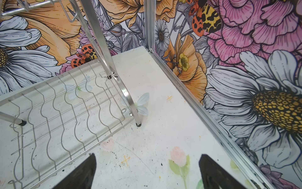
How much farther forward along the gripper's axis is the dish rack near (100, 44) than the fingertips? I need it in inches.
5.1
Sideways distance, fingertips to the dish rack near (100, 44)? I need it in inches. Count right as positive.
-2.9
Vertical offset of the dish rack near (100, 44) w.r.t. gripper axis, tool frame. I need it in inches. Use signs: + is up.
3.4
